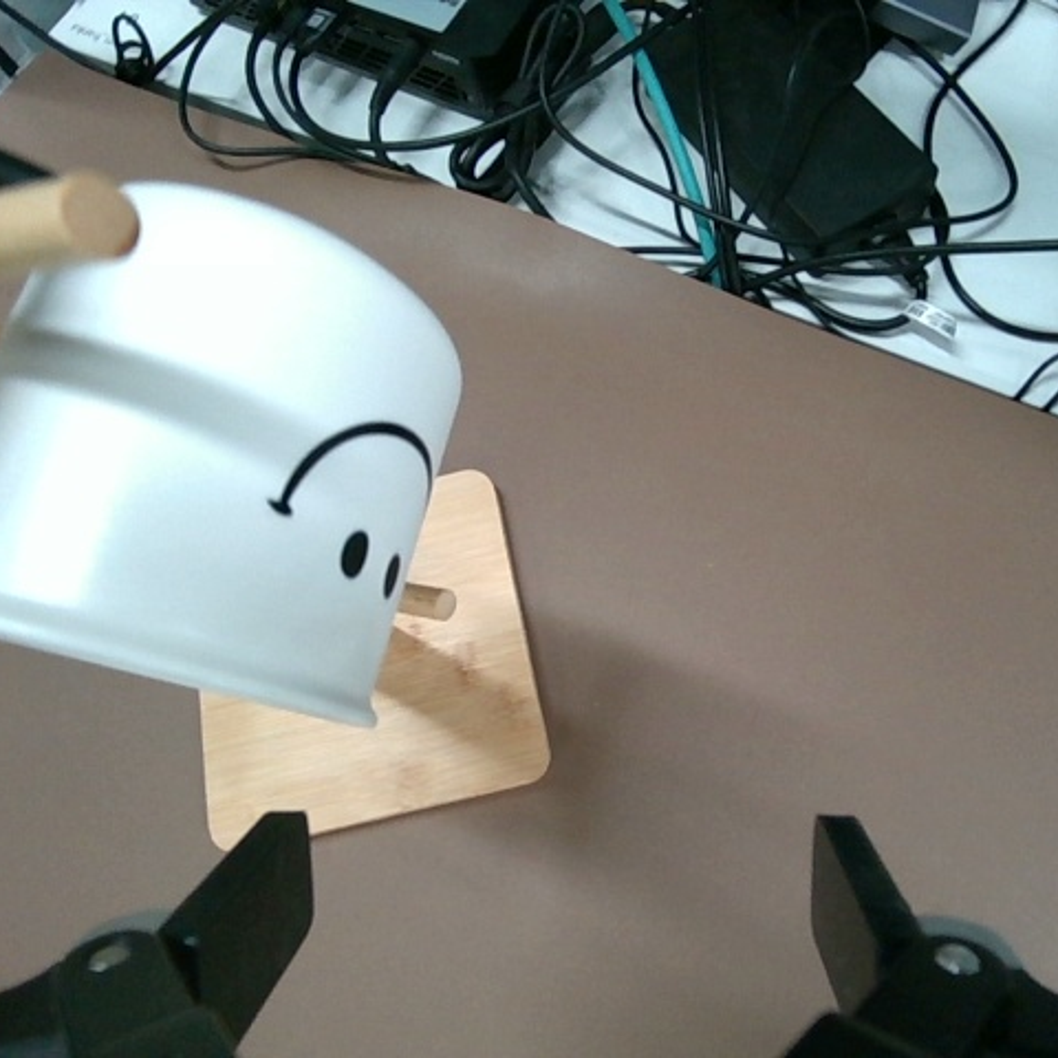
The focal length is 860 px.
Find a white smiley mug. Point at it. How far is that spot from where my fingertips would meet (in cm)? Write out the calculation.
Where the fingertips would meet: pixel (561, 861), depth: about 16.4 cm
White smiley mug: pixel (190, 461), depth: about 14.0 cm
Ahead = object depth - fingertip depth = 14.0 - 16.4 = -2.4 cm
Right of the fingertips: about -6.0 cm
Down from the fingertips: about -7.5 cm
Straight-line distance = sqrt(ahead^2 + right^2 + down^2) = sqrt((-2.4)^2 + (-6.0)^2 + (-7.5)^2) = 9.9 cm
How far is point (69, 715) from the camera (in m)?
0.422
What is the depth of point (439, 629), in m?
0.417
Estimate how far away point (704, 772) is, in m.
0.394
